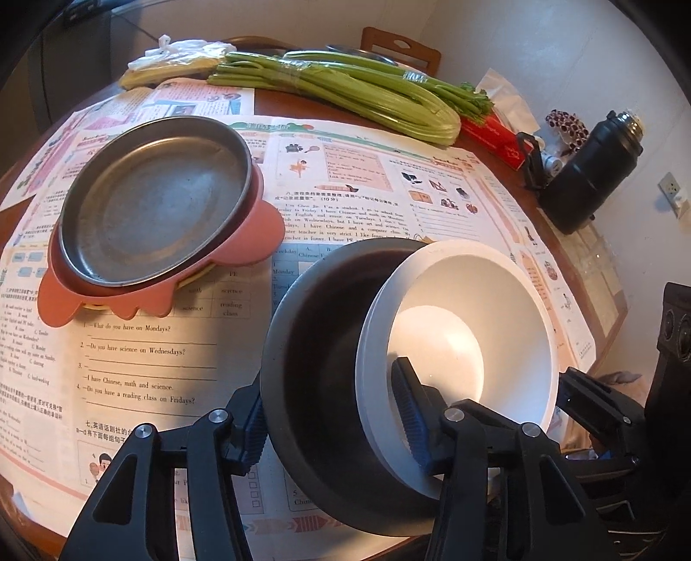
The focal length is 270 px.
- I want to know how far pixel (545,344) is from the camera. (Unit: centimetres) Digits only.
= 10.5
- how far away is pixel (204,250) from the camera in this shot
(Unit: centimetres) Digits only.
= 11.5
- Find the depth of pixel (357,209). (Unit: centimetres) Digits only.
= 20.1
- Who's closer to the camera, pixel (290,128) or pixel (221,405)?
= pixel (221,405)
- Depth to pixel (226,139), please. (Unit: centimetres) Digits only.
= 14.9
